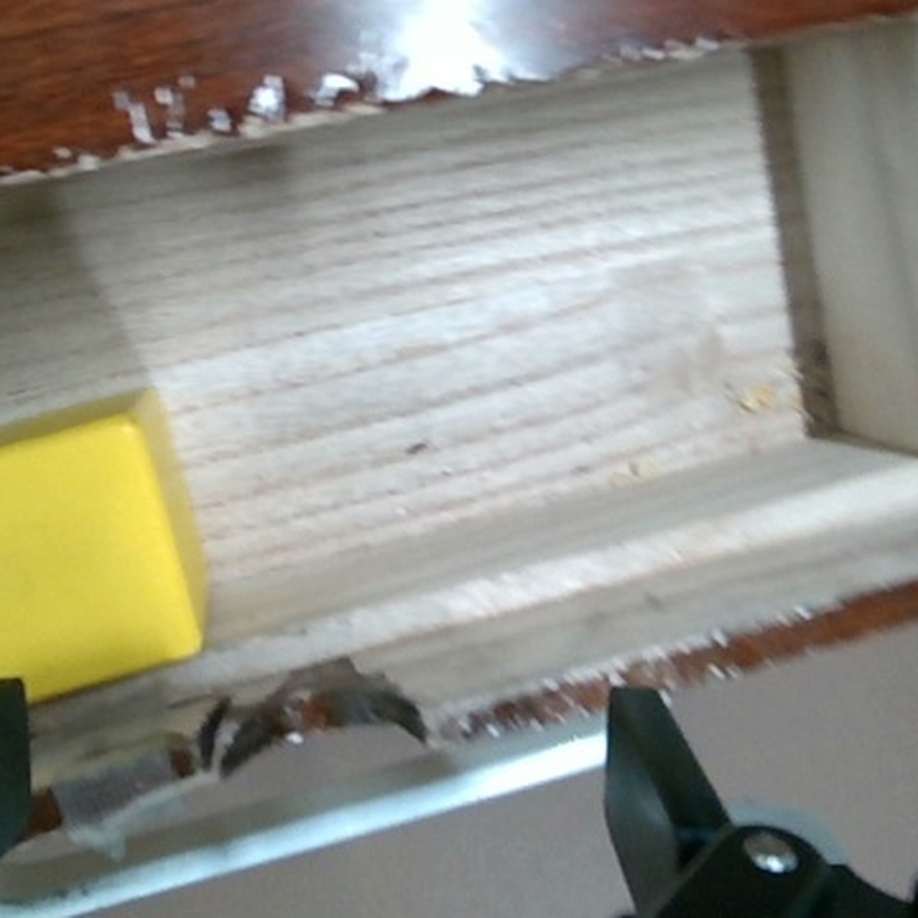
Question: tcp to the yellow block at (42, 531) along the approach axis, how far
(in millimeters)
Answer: Approx. 22 millimeters.

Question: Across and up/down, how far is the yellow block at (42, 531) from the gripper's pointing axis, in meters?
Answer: You'd move 0.054 meters left and 0.024 meters up.

